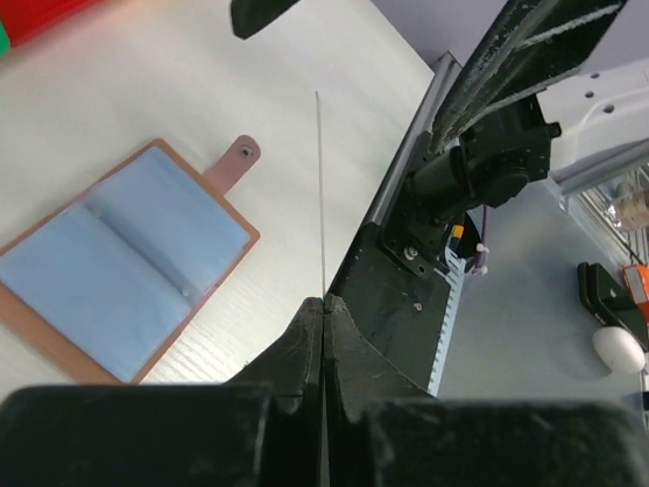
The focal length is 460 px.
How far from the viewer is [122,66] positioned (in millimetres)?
336

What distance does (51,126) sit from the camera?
0.287 meters

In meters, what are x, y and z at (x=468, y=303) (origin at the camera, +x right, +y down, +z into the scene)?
(0.155, 0.064, 0.487)

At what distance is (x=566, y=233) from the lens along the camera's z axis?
0.713 metres

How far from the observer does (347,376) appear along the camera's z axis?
3.24 inches

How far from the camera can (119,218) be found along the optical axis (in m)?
0.287

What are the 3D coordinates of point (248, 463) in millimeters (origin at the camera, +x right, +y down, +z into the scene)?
(-5, 16, 32)

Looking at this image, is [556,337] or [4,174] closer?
[4,174]

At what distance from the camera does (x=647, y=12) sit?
1.805 ft

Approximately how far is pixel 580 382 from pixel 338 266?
39.3 cm

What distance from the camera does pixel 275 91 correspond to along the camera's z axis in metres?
0.428

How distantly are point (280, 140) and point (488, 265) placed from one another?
296mm

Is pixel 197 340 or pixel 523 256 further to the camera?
pixel 523 256

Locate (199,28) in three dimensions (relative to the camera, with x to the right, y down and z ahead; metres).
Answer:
(-0.109, -0.188, 0.398)

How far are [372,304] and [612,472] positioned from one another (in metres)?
0.370

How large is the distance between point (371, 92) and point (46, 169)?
1.182ft

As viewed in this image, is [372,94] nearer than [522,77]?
No

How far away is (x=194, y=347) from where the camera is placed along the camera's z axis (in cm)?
29.1

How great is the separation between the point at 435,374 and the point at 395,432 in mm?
408

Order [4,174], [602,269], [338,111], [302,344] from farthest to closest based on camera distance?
[602,269], [338,111], [4,174], [302,344]

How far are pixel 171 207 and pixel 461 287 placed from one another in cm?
31.7

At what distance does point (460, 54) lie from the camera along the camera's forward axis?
0.693 m

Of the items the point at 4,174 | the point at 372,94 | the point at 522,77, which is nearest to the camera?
the point at 522,77
